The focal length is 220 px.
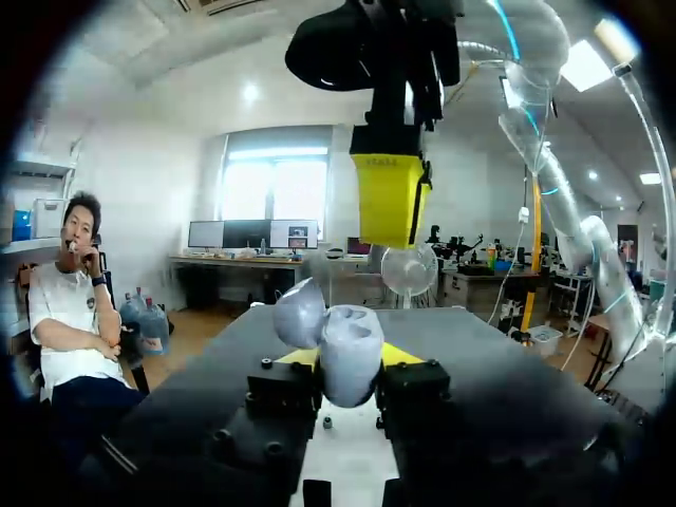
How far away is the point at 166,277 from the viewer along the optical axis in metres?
2.017

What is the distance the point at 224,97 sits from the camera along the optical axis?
5.709 ft

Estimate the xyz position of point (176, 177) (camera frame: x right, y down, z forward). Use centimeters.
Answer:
(-215.9, -101.6, 205.7)

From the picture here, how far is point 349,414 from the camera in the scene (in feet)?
0.731

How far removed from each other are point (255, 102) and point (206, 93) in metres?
0.631

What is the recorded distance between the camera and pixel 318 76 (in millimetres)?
116

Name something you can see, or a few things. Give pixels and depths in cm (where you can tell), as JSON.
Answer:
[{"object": "case", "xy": [346, 357], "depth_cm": 8.2}, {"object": "lid", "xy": [300, 313]}]

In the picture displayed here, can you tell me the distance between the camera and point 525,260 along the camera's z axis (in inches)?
85.85

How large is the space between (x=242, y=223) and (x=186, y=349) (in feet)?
5.122

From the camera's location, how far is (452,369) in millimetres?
323

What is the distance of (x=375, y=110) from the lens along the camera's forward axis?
73 mm

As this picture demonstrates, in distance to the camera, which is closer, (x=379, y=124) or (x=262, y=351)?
(x=379, y=124)

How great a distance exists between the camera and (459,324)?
529 millimetres

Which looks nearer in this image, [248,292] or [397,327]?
[397,327]

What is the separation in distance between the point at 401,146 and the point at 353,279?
2.428 m

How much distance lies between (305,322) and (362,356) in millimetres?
26

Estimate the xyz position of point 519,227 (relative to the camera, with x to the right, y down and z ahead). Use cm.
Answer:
(266.6, -47.9, 268.7)
